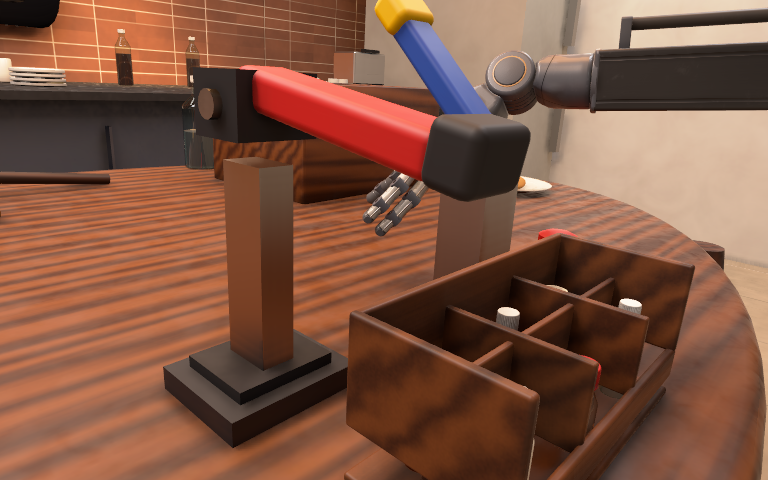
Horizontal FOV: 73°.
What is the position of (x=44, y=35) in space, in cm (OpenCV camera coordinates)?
(-206.6, -124.4, 317.0)

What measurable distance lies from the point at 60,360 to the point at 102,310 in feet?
0.373

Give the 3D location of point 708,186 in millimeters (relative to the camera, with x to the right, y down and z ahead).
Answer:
(2273, -375, 3649)

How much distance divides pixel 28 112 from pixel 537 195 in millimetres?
1777

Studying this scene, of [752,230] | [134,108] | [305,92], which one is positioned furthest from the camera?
[752,230]

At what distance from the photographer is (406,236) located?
964 millimetres

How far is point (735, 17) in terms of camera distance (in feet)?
1.864

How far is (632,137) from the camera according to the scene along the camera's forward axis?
12.879 feet

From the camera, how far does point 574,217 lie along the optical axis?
1176 mm

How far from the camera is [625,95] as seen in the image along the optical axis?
606 millimetres

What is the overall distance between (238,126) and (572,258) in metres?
0.351

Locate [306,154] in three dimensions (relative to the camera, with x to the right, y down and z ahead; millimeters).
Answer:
(-168, -185, 1129)

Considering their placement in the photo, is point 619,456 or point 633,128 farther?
point 633,128

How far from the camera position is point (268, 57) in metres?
4.346

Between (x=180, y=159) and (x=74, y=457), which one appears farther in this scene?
(x=180, y=159)

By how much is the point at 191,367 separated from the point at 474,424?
28.5 cm

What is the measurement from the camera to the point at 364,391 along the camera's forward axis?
33.4cm

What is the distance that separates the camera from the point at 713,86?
569 millimetres

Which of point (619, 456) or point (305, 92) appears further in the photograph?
point (619, 456)

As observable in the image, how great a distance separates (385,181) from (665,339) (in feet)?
1.415

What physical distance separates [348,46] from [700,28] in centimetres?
289.1

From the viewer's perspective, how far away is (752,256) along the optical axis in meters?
3.549

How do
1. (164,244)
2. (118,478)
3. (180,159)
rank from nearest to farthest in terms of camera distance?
(118,478) < (164,244) < (180,159)
